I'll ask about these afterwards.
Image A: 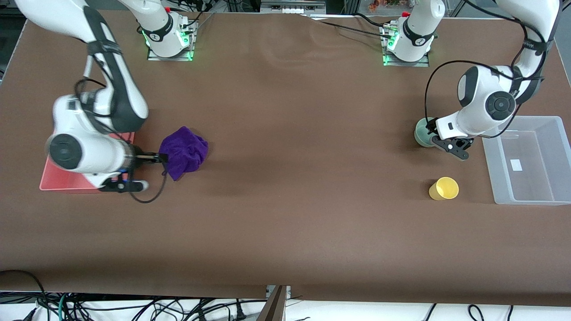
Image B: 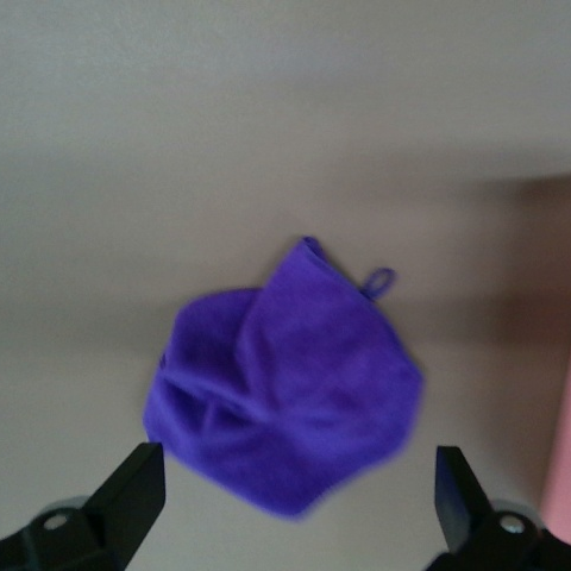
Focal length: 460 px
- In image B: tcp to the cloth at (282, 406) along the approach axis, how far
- 14.1 cm
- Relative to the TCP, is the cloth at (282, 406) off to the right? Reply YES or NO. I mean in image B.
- NO
